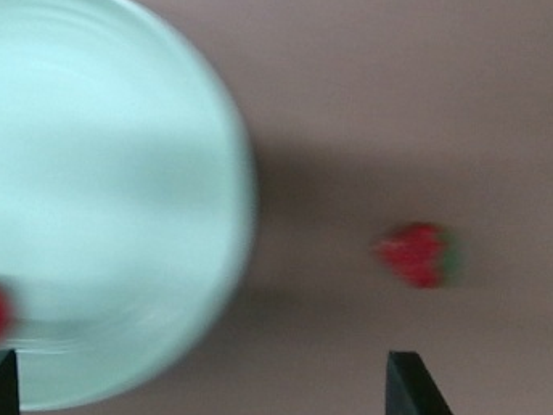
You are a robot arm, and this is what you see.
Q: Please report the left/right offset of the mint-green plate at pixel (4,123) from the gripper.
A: 98 mm to the left
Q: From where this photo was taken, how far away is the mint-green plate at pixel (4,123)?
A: 282 mm
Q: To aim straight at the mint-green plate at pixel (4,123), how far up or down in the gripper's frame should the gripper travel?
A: 55 mm up
